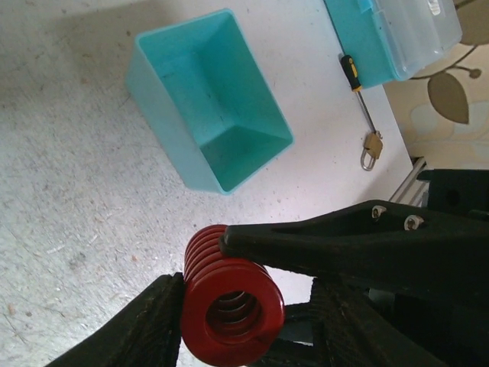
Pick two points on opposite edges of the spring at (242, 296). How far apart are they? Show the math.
Physical size ≈ 2.7 cm
Endpoints: (186, 293), (282, 299)
Apparent size = √((282 − 186)² + (299 − 293)²) = 96 px
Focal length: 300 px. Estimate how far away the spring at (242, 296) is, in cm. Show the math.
Distance from the camera = focal length × physical size ÷ apparent size = 300 × 2.7 ÷ 96 = 8.4 cm
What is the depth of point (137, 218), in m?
0.28
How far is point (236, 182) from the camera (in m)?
0.27
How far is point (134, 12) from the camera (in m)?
0.29
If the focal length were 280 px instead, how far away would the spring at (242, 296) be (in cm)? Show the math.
Distance from the camera = focal length × physical size ÷ apparent size = 280 × 2.7 ÷ 96 = 7.9 cm
